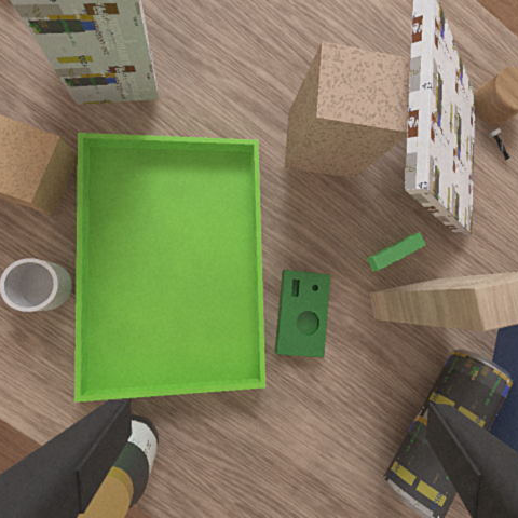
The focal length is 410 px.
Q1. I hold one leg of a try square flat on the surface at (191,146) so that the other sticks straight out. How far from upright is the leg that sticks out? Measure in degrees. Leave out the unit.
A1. 85

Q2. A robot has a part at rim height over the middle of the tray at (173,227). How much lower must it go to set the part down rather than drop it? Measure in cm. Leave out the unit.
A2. 1.9

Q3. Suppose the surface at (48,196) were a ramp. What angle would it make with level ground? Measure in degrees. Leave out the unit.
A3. 90

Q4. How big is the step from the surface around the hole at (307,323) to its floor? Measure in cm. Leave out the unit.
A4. 0.7

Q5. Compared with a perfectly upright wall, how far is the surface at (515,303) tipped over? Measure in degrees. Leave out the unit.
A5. 90

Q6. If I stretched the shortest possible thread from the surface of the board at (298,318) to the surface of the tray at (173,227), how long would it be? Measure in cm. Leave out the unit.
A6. 1.2

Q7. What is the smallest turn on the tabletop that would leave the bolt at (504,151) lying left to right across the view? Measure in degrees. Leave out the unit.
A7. 62

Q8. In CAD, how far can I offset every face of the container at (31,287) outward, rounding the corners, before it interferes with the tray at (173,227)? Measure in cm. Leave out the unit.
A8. 0.9

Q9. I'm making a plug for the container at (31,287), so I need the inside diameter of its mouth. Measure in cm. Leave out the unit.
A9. 3.2

